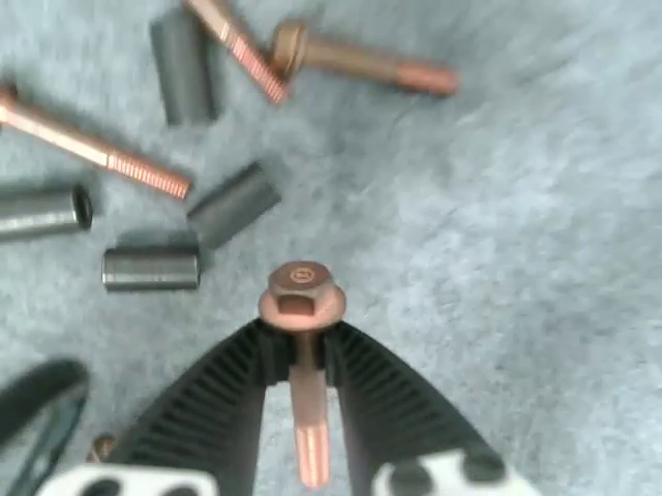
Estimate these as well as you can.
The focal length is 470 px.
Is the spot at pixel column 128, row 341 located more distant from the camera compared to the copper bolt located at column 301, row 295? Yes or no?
yes
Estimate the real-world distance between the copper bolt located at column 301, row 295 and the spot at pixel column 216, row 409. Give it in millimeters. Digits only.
34
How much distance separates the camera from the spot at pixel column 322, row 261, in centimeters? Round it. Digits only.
21
